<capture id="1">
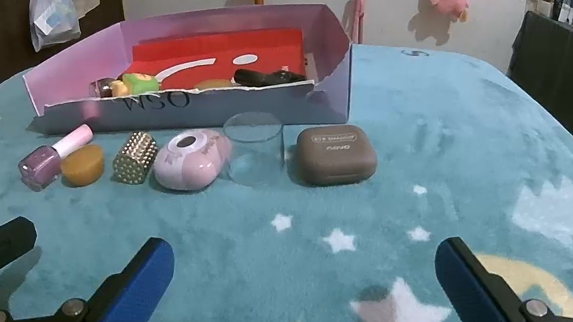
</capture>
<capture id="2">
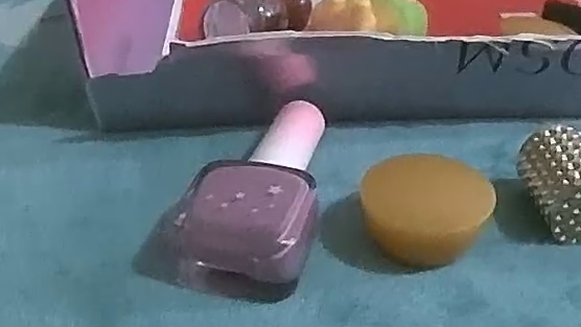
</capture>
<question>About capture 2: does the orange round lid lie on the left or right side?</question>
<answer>Right</answer>
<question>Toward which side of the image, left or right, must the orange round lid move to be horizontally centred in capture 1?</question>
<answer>Right</answer>
